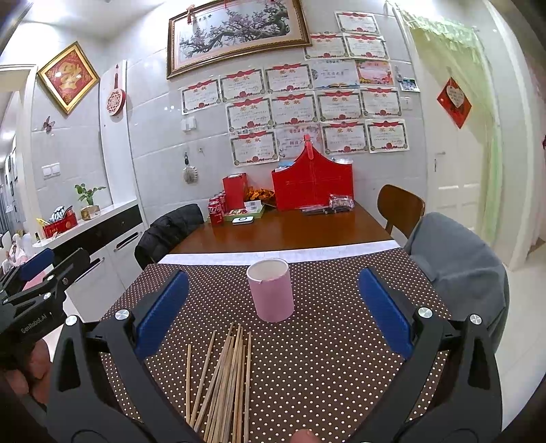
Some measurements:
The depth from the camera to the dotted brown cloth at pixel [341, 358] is 26.8 cm.
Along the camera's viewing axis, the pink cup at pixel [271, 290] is 34.4 cm out.
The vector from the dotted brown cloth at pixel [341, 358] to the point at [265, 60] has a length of 138.0 cm.
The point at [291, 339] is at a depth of 33.7 cm.
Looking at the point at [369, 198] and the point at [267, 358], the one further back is the point at [369, 198].
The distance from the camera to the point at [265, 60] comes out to 103.0 cm.
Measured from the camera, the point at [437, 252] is 46.4 cm away.
